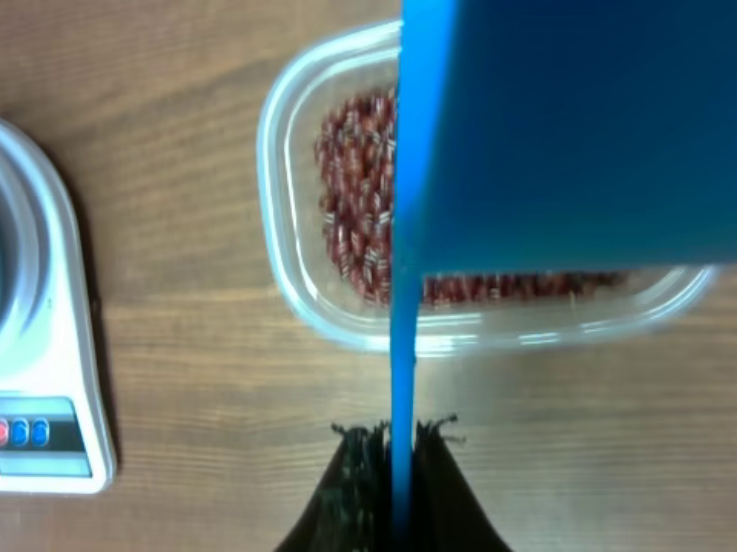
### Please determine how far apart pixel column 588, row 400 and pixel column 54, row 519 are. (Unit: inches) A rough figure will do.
Around 13 inches.

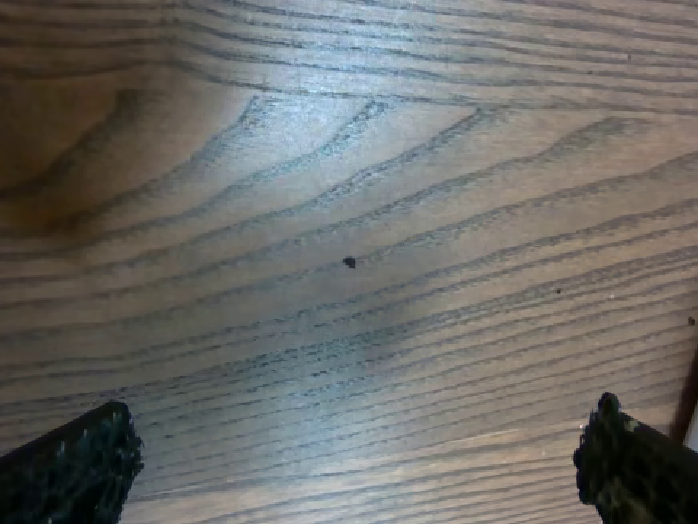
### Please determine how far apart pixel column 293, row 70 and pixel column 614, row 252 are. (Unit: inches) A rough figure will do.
Around 5 inches.

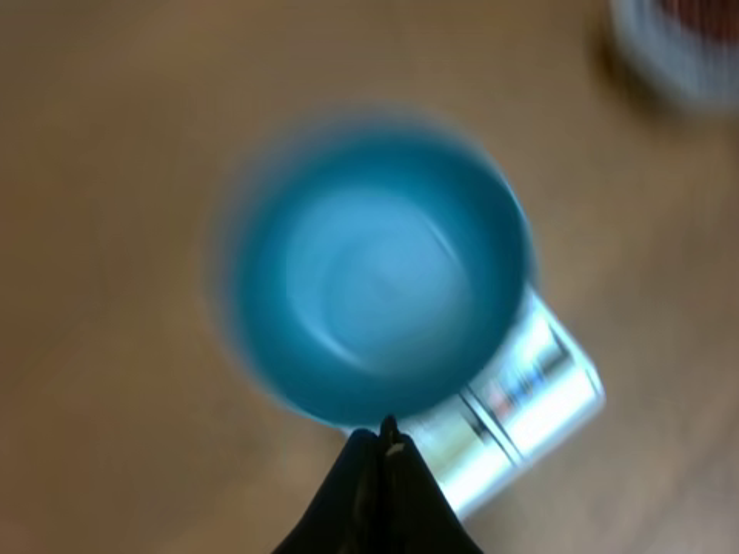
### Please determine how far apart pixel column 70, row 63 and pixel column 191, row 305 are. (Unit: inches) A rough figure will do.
Around 10 inches.

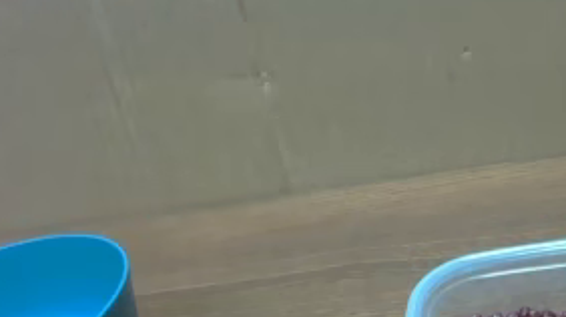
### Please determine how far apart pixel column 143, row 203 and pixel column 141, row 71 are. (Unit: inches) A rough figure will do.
Around 6 inches.

